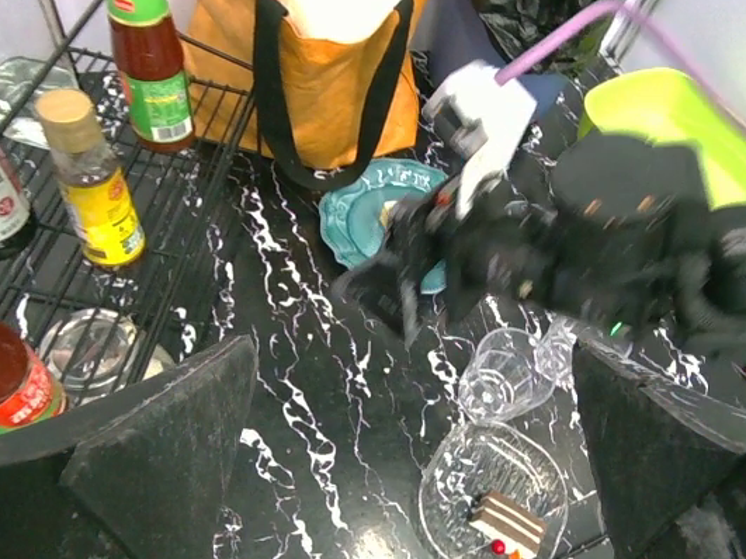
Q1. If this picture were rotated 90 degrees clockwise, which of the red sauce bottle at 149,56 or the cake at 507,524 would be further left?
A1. The cake.

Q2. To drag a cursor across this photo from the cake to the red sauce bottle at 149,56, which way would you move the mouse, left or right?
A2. Left.

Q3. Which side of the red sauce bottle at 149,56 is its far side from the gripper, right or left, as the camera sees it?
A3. Left.

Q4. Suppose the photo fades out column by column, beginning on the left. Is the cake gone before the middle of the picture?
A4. No.

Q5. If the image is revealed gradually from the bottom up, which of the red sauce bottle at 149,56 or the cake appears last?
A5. The red sauce bottle.

